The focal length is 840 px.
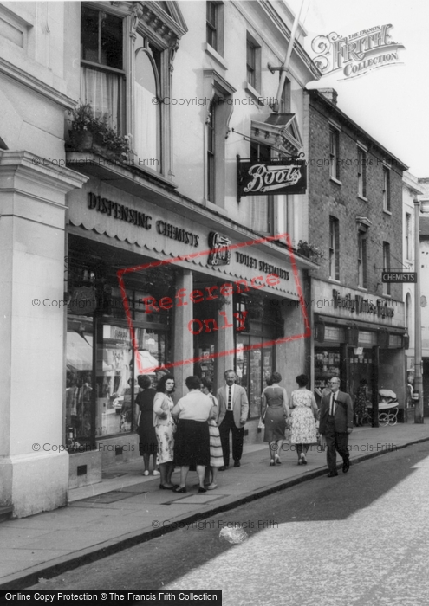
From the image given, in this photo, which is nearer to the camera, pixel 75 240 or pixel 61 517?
pixel 61 517

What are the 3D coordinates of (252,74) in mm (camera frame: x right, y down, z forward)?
(996, -5968, 21969)

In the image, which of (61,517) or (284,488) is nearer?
(61,517)

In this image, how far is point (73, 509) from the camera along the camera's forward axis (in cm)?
1077

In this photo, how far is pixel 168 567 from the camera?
25.2 ft

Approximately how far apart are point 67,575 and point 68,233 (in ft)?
19.8

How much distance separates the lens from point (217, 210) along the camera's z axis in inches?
732

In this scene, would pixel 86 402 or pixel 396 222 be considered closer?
pixel 86 402

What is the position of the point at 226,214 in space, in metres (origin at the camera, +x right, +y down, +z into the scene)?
(0.28, -2.03, 19.23)

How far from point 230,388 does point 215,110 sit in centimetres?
694

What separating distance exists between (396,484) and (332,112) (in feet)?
54.7

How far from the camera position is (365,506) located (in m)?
11.1

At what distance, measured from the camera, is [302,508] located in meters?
11.2

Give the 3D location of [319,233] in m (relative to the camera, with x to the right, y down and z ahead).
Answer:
(3.27, -2.18, 26.23)

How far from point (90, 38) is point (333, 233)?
51.3 ft

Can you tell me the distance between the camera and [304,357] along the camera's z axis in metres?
24.5

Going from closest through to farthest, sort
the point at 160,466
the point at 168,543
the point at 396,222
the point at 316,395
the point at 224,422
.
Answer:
the point at 168,543
the point at 160,466
the point at 224,422
the point at 316,395
the point at 396,222

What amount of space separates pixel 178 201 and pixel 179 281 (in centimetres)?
212

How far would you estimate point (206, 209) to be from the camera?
17.0 meters

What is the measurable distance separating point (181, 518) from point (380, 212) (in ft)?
80.1

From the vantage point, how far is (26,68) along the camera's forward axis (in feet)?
34.4

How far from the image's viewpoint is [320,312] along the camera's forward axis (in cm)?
2575

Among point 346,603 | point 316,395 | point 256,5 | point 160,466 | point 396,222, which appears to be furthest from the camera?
point 396,222
